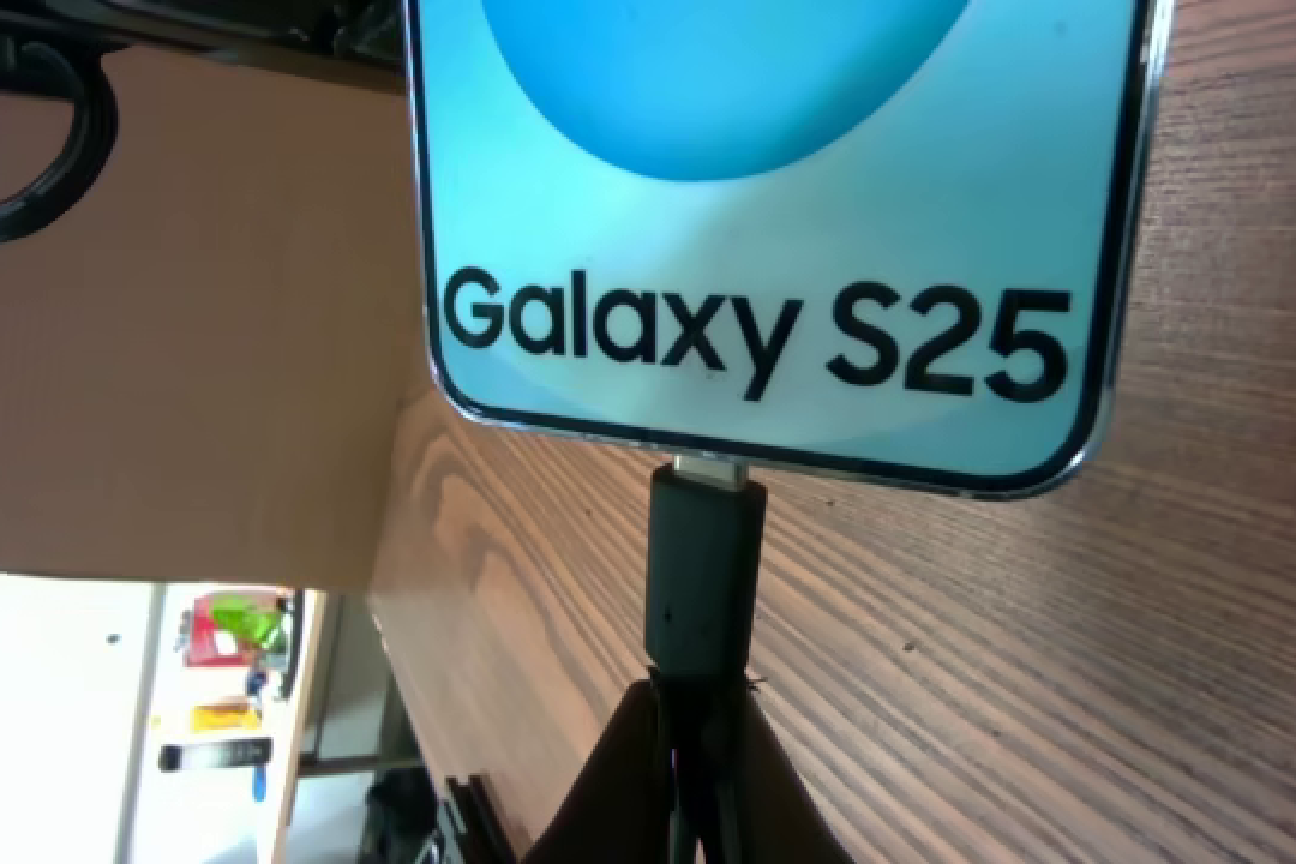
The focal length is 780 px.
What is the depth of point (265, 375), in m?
0.643
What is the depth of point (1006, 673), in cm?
17.0
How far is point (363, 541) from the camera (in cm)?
72.9
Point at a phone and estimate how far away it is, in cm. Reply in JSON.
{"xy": [781, 200], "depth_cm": 6.7}
